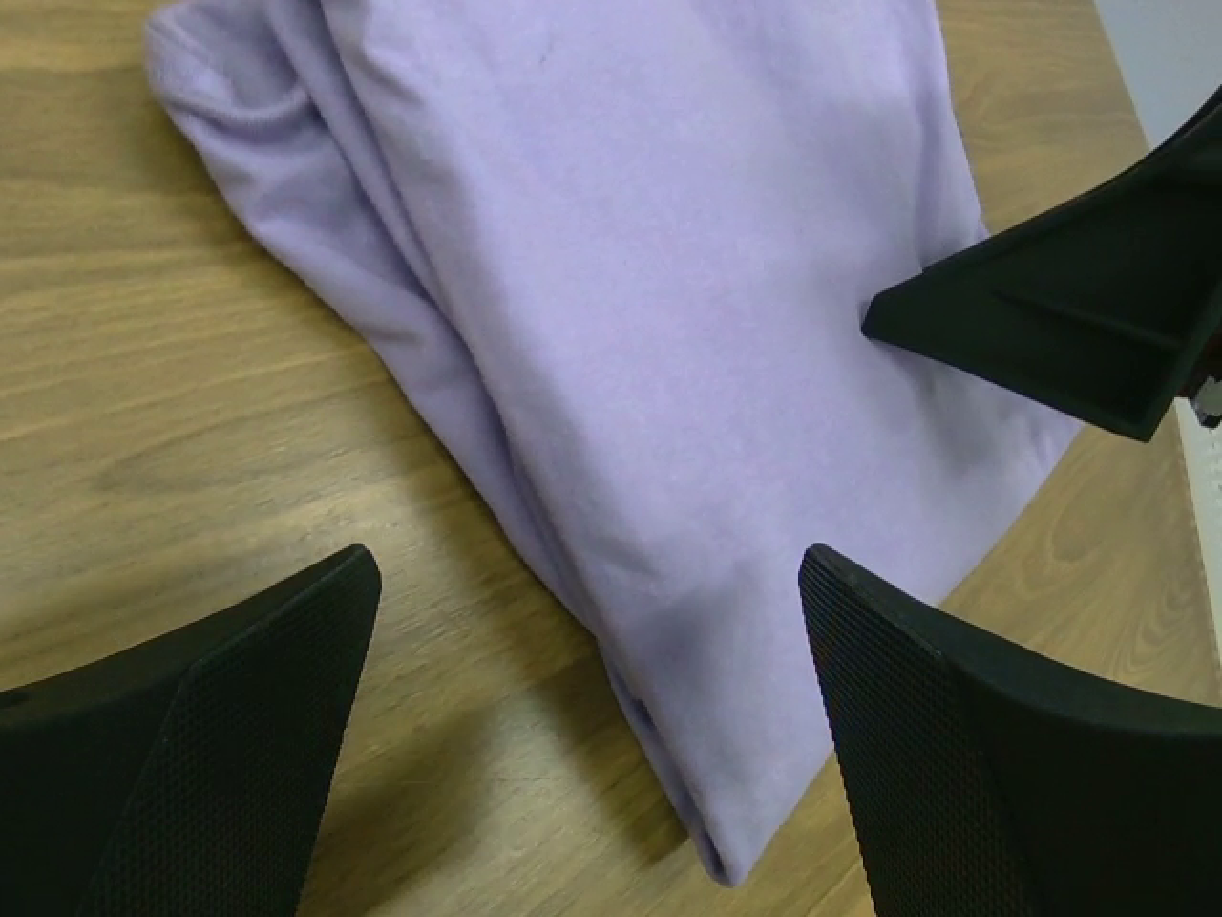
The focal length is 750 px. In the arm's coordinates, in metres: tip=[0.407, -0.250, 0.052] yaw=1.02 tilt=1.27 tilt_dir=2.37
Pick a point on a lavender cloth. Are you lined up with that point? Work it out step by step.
Lavender cloth: at (608, 224)
Spot straight below the gripper: (565, 567)
Error right in the picture ≈ 0.001 m
Error up in the picture ≈ 0.076 m
Picture right, in the arm's axes = (cos(yaw), sin(yaw)) = (cos(1.02), sin(1.02)) = (0.523, 0.852)
Picture up, in the arm's axes = (-sin(yaw), cos(yaw)) = (-0.852, 0.523)
Move = error right · picture right + error up · picture up = 0.001 · (0.523, 0.852) + 0.076 · (-0.852, 0.523) = (-0.064, 0.041) m
New position = tip + move = (0.407, -0.250) + (-0.064, 0.041) = (0.343, -0.209) m
Length of the move = √((-0.064)² + 0.041²) = 0.076 m
Lined up (within 0.02 m)? 0.076 ≥ 0.02, so no
